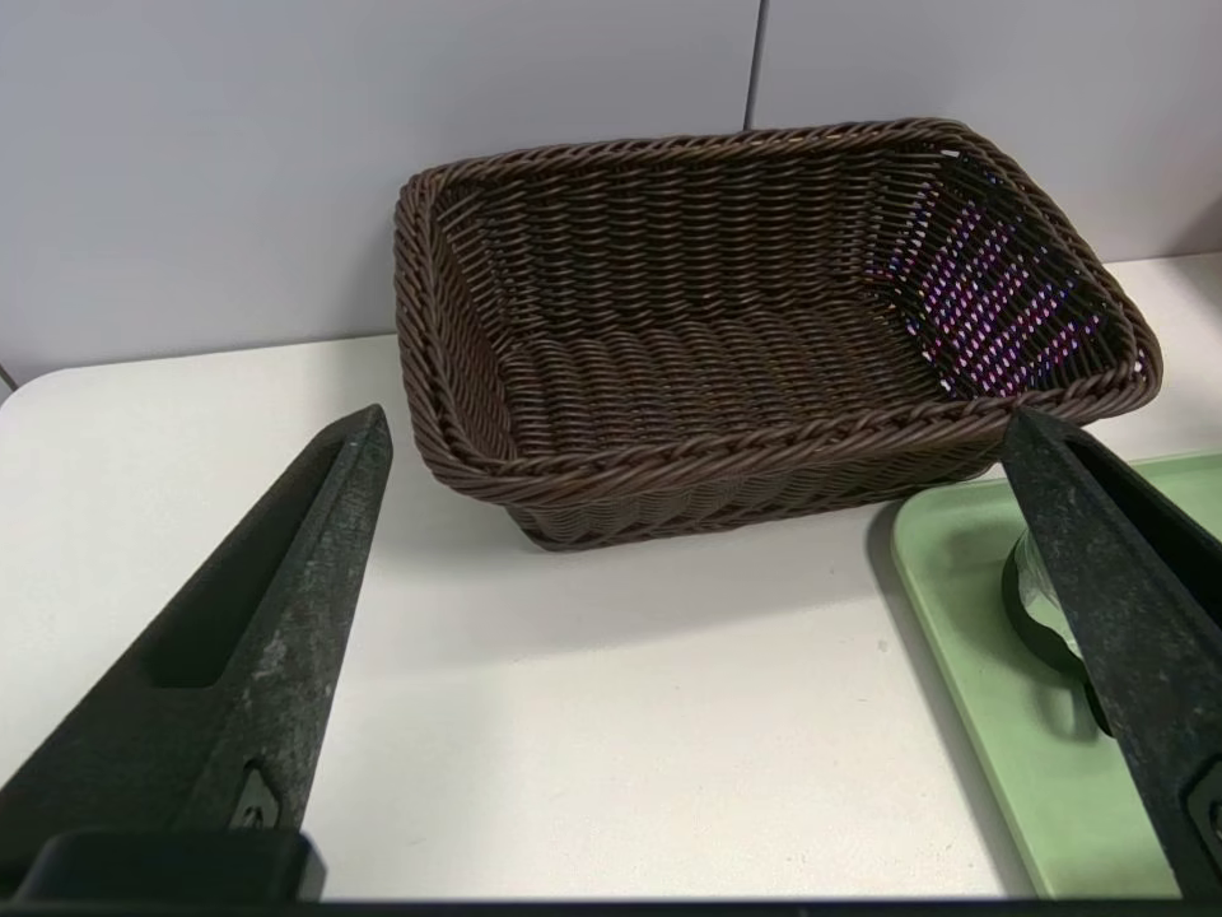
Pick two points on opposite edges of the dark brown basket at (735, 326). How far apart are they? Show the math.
Physical size ≈ 29.7 cm
Edge pixels: (403, 368), (1109, 276)
Size in the image = √((1109 − 403)² + (368 − 276)²) = 712 px
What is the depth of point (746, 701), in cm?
33.4
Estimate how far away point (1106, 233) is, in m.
0.50
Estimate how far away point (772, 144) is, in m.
0.41
